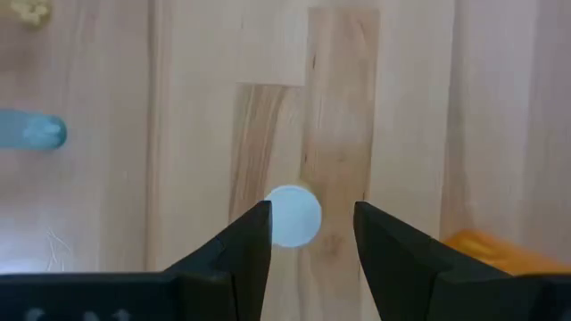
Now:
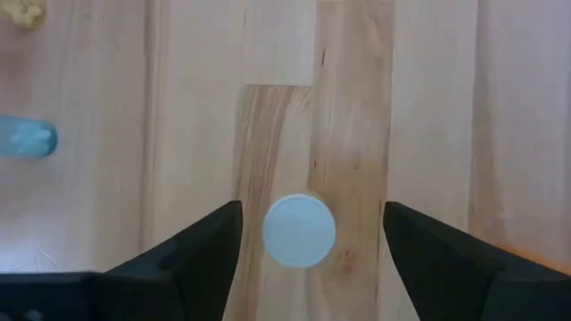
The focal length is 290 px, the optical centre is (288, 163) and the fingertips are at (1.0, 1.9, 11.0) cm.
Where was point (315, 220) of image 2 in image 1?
[303, 209]
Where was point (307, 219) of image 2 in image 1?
[297, 208]
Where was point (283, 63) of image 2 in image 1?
[276, 64]
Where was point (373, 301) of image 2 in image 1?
[356, 281]
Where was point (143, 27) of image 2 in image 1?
[146, 27]
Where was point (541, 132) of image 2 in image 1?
[506, 131]
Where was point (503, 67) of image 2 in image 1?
[475, 71]
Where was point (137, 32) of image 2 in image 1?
[140, 32]
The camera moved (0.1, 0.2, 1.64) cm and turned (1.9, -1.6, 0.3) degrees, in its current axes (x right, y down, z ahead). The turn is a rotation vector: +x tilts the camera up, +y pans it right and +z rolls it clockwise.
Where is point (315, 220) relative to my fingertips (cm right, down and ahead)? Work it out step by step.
In image 1: (303, 209)
Lens distortion: small
Corrected for the turn = (303, 209) rotated by (-1.9, 1.6, -0.3) degrees = (312, 219)
Disparity in x = 312 - 315 = -3 px, too small to triangulate
Depth ~ 10.3 cm
Right of the camera = (x - centre x) * depth / focal length = (315 - 288) * 10.3 / 290 = 1.0 cm
Down from the camera = (y - centre y) * depth / focal length = (220 - 163) * 10.3 / 290 = 2.0 cm
From the fingertips = (right, down, depth) - fingertips = (1.0, 2.0, 10.3) - (1.0, 1.9, 11.0) = (0.0, 0.1, -0.7) cm
Between the fingers? yes
